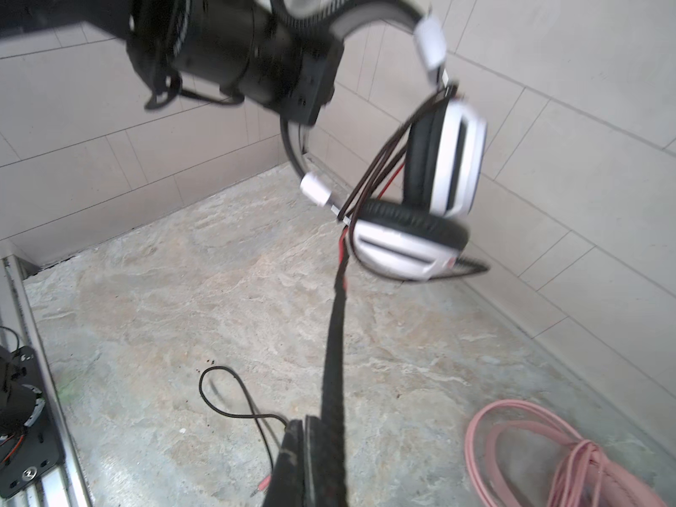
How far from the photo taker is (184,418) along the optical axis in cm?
40.1

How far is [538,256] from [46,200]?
3.041 feet

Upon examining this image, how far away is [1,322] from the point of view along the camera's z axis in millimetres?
422

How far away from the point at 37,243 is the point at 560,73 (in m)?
0.94

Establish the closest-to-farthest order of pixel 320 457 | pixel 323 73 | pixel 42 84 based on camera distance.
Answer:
pixel 320 457 → pixel 323 73 → pixel 42 84

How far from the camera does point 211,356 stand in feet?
1.52

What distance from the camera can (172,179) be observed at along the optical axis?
65.7cm

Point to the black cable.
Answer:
[335,350]

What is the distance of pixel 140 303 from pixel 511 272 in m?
0.72

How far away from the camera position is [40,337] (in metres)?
0.42

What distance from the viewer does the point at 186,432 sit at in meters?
0.39

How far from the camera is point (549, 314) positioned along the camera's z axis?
588mm

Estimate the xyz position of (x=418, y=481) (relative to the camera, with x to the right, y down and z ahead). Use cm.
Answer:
(11.7, 31.6, 42.0)

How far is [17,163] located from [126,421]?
0.45 m

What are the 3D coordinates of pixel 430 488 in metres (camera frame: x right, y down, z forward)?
(0.133, 0.323, 0.417)

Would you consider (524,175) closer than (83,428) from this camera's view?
No

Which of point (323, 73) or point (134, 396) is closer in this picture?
point (323, 73)

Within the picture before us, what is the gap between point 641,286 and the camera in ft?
1.56
